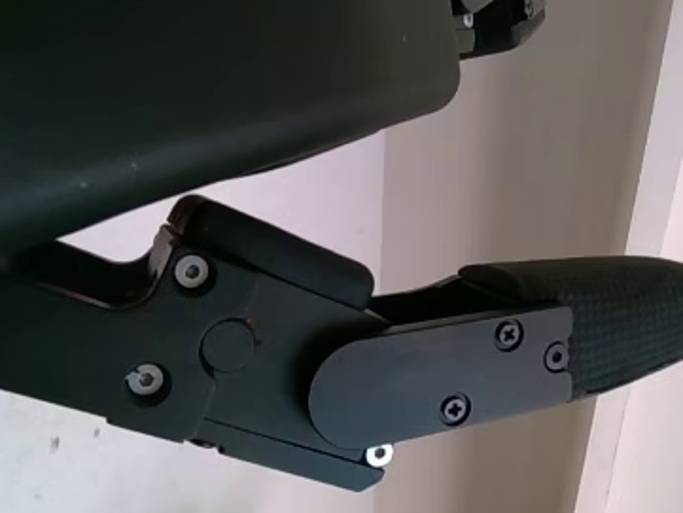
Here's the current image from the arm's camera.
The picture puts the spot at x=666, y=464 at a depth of 48.5 centimeters.
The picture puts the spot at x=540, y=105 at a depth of 40.7 centimeters.
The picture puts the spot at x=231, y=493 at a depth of 31.5 centimeters.
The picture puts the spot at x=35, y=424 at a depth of 20.7 centimeters.
